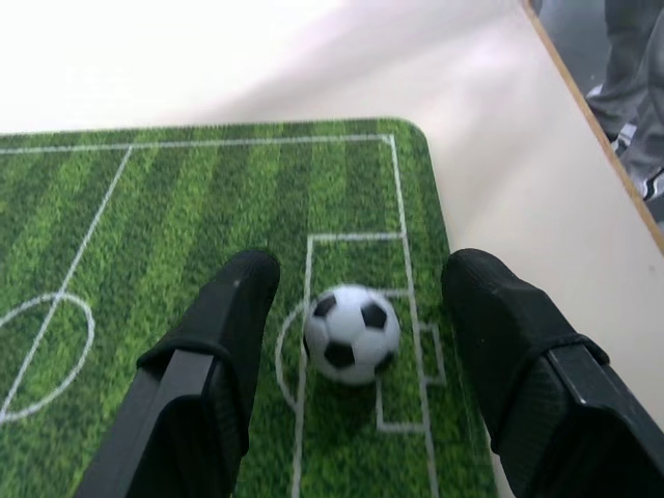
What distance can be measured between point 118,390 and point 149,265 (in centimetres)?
4.0

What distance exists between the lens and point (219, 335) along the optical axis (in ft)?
0.22

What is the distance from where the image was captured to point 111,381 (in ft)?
0.35

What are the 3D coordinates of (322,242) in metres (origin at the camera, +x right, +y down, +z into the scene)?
(-0.003, -0.003, 0.132)

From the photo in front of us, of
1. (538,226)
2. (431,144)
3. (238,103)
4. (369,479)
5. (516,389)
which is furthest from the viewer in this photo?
(238,103)

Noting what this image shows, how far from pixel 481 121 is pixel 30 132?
0.638ft

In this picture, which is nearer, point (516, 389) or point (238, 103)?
point (516, 389)

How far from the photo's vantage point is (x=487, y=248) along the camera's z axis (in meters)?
0.13

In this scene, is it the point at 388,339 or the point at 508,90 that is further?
the point at 508,90

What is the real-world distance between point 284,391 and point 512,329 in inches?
2.24

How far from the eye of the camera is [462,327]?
3.98 inches

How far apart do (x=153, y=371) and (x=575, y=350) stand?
6.4 centimetres

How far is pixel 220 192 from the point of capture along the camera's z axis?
0.15m

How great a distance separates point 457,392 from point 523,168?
0.09m

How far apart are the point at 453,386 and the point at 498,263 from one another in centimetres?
3.1

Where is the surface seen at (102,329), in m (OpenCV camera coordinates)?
(-0.064, 0.022, 0.118)

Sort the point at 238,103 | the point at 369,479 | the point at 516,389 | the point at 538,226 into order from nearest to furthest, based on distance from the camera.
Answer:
1. the point at 516,389
2. the point at 369,479
3. the point at 538,226
4. the point at 238,103

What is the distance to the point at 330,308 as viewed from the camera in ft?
0.31

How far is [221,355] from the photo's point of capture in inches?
2.59

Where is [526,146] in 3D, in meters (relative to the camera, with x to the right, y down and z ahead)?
(0.072, -0.039, 0.156)

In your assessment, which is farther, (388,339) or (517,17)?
(517,17)

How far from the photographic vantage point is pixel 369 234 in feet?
0.44

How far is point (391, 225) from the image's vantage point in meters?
0.14
